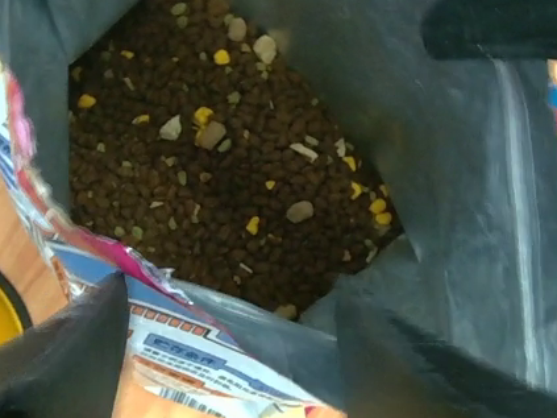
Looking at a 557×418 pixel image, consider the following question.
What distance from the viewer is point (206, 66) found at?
1.070ft

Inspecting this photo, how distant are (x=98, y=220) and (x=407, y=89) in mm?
178

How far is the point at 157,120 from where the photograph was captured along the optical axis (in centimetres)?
31.8

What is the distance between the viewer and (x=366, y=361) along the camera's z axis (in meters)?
0.111

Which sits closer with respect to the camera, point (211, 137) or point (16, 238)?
point (211, 137)

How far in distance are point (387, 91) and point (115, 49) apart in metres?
0.158

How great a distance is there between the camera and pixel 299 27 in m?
0.304

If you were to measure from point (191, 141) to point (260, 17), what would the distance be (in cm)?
8.4

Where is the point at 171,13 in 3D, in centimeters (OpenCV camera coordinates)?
(-6.3, -11.3, 32.8)

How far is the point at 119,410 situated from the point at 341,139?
0.255 m

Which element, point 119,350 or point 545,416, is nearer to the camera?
point 545,416

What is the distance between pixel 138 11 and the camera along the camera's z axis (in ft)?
1.068

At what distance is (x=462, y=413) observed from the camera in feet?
0.226

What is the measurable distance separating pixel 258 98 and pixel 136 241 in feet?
0.354

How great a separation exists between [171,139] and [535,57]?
216 mm

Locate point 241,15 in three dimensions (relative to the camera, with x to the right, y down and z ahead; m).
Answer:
(-0.023, -0.116, 0.341)

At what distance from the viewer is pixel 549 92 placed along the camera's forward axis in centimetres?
15.6

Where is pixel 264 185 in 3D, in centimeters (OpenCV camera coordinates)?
(-0.9, -1.3, 32.4)

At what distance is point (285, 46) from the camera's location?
0.335 meters

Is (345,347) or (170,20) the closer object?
(345,347)

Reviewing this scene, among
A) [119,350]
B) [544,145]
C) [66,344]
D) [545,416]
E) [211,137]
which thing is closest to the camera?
[545,416]

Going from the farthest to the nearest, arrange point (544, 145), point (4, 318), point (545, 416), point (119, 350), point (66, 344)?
1. point (4, 318)
2. point (544, 145)
3. point (119, 350)
4. point (66, 344)
5. point (545, 416)

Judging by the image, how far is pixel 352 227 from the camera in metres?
0.331
